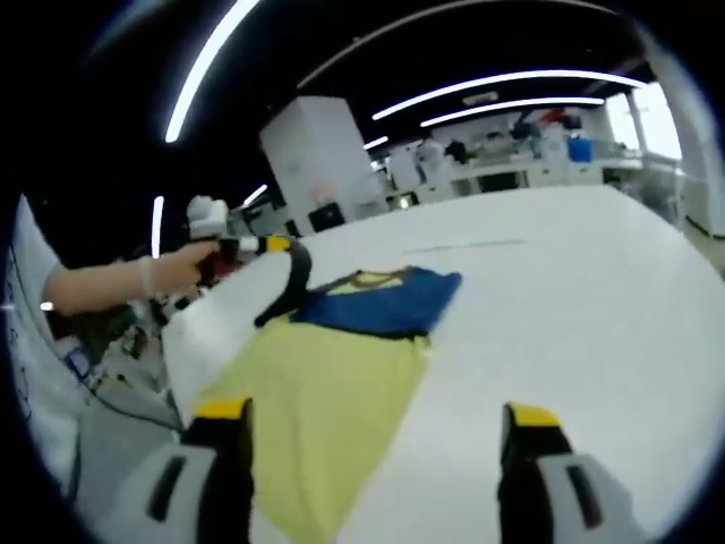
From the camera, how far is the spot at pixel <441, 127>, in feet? The range from the camera to the spot at pixel <441, 127> is 16.7ft.
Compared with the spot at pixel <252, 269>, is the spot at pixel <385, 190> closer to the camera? No
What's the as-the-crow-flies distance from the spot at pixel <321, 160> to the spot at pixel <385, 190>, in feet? The distance of the spot at pixel <321, 160> from the spot at pixel <385, 190> is about 3.0ft.
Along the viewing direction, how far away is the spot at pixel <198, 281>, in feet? The picture puts the spot at pixel <198, 281> at a depth of 1.1ft.
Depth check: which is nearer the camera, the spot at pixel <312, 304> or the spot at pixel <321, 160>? Between the spot at pixel <312, 304> and the spot at pixel <321, 160>, the one closer to the camera is the spot at pixel <312, 304>.
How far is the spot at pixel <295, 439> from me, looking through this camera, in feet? The distance between the lens and the spot at pixel <295, 439> is 0.6ft.
